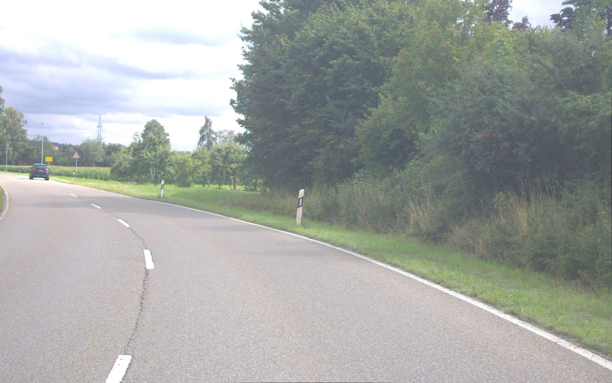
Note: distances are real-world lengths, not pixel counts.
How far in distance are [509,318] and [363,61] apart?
81.6ft

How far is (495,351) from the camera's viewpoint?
372 inches

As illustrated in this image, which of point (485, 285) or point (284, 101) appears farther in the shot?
point (284, 101)

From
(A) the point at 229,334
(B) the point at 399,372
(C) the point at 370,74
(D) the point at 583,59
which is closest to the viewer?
(B) the point at 399,372

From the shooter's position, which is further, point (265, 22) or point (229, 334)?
point (265, 22)

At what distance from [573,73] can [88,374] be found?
13.5 meters

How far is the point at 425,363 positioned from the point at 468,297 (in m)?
4.50

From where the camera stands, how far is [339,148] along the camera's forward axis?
37052 mm

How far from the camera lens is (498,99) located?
65.4ft

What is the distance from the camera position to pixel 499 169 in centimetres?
1975

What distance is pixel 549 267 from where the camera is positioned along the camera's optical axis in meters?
16.6

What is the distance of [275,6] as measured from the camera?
47194 mm

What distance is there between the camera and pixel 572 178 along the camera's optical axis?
787 inches

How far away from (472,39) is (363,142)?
21.2 ft

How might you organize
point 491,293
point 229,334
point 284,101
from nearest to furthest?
point 229,334
point 491,293
point 284,101

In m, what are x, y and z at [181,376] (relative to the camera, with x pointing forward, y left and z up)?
(8.31, 0.93, -1.42)

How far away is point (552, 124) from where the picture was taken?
63.4 ft

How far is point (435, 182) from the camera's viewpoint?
25.6 metres

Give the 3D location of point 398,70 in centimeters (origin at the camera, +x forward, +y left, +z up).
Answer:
(3516, -306, 373)

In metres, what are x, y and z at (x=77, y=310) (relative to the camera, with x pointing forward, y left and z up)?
(12.34, 2.56, -1.38)

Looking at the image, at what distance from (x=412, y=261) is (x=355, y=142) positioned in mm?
19454

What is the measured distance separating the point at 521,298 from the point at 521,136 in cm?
709

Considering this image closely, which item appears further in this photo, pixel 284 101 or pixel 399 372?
pixel 284 101
